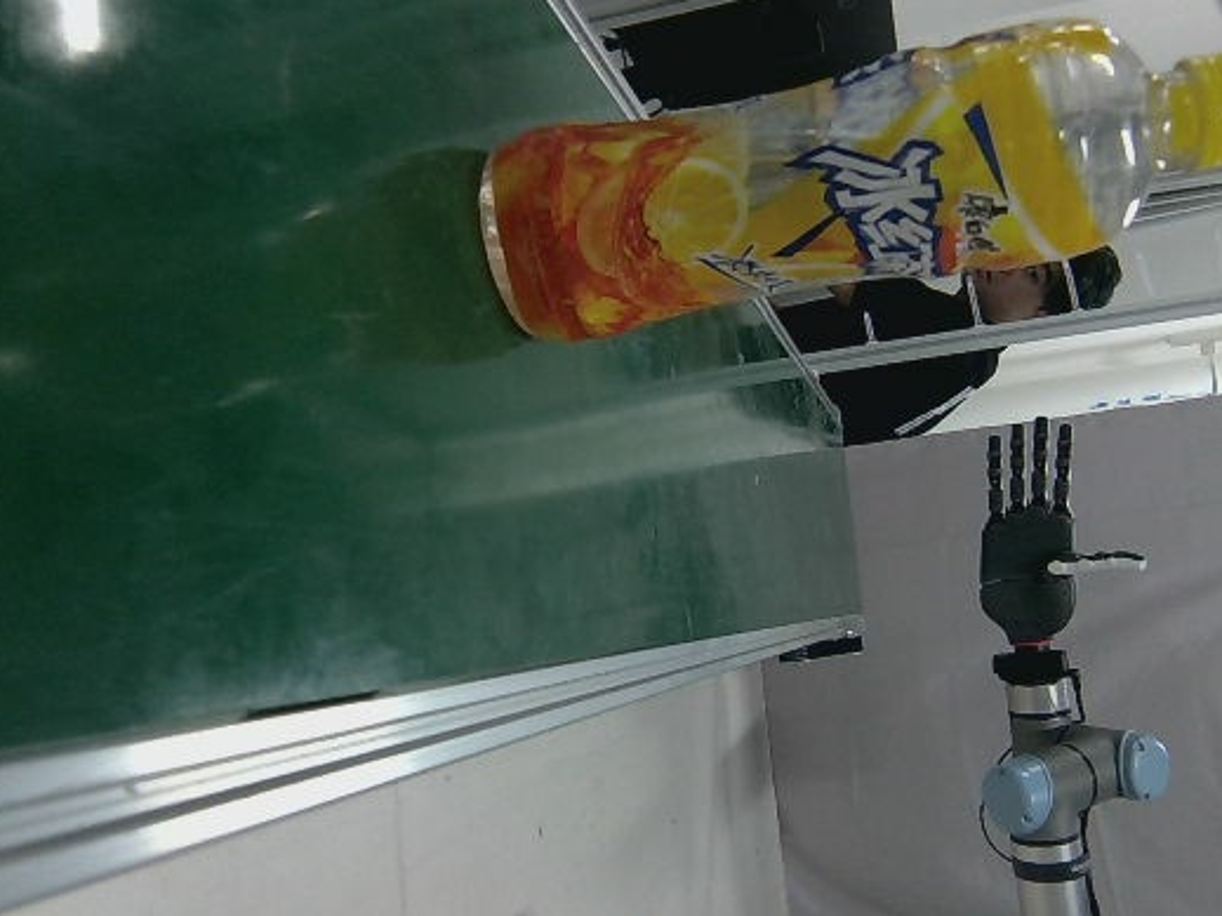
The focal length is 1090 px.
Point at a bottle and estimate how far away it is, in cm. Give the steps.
Pixel: (1006, 149)
Edges: (857, 71), (896, 275)
Apparent span = sqrt((896 - 857)**2 + (275 - 71)**2) = 208 px
Physical span ~ 5.8 cm
Distance from the camera = focal length * physical span / apparent span = 1090 * 5.8 / 208 = 30.4 cm
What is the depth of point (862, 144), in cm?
30.1
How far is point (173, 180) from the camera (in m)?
0.184
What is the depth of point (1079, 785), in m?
1.188
